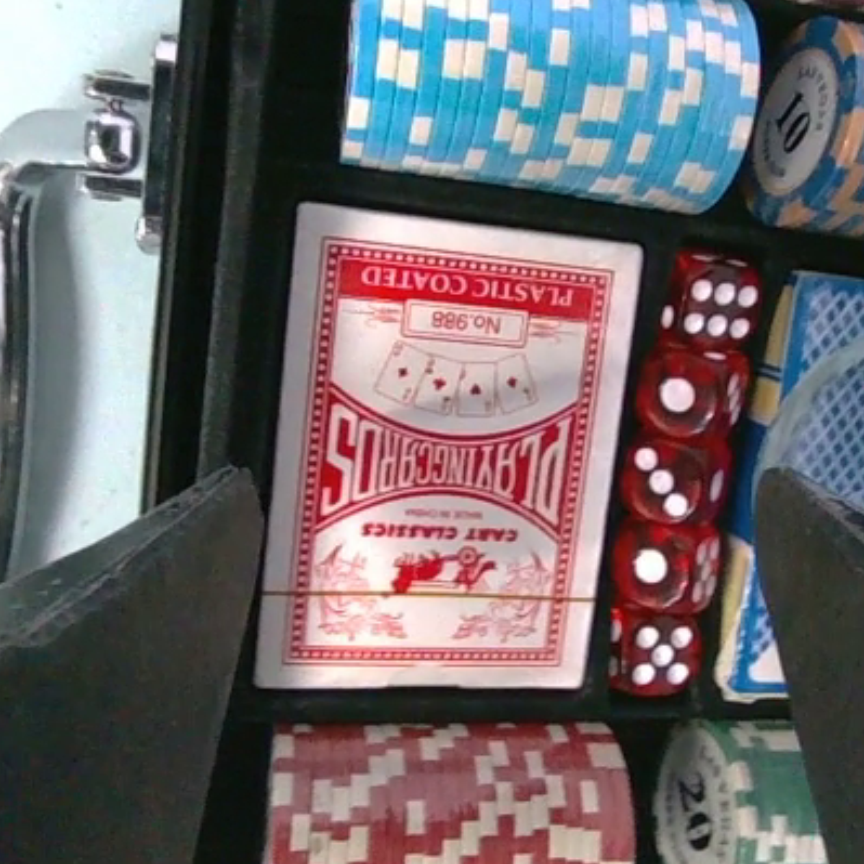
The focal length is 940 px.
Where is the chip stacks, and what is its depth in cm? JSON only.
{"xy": [548, 61], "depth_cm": 14.6}
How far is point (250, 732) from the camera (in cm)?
11.7
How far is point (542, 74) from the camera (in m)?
0.146
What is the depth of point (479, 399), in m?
0.174
